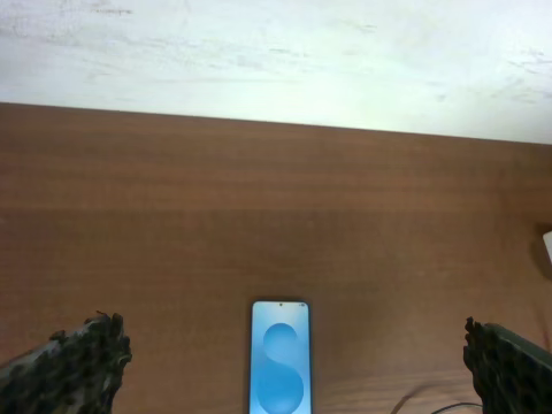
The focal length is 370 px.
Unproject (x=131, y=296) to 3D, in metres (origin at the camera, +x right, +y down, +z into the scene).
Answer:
(-0.170, 0.106, 0.455)

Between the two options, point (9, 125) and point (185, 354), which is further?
point (9, 125)

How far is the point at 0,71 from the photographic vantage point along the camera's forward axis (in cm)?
46.8

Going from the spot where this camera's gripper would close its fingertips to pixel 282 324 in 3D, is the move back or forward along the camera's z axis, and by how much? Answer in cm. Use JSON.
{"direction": "forward", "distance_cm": 37.3}

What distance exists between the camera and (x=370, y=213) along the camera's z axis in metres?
0.571

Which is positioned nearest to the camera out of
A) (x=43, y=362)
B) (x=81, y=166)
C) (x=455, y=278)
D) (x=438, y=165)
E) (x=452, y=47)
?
(x=43, y=362)

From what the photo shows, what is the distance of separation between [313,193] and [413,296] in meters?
0.210

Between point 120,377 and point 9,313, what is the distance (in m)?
0.417

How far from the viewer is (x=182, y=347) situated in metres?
0.444

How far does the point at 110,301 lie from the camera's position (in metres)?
0.449

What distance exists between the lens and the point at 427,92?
0.551 m

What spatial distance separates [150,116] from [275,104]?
183 mm

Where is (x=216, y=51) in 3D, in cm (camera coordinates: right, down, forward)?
(-7.0, -18.8, 45.5)

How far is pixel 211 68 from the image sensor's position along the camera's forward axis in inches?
18.95

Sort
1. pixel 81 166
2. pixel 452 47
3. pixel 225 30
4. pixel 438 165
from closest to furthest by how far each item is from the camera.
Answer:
pixel 225 30 → pixel 452 47 → pixel 81 166 → pixel 438 165

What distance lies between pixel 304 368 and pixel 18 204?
15.68 inches

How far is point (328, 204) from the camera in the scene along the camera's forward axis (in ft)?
1.838

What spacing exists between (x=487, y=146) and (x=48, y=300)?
738mm

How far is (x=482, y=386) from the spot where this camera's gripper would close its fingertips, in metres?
0.049

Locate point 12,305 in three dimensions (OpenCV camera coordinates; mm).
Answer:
(-288, 108, 428)

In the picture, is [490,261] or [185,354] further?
[490,261]

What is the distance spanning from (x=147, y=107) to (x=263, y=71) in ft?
0.588

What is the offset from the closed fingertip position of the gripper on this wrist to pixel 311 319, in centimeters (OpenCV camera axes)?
(4.0, 11.3, 39.2)

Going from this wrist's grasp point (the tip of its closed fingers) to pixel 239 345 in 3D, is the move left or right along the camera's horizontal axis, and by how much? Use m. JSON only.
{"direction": "left", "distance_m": 0.049}

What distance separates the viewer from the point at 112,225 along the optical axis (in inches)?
19.03

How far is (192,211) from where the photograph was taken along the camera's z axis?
0.512 meters

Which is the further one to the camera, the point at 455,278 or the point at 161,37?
the point at 455,278
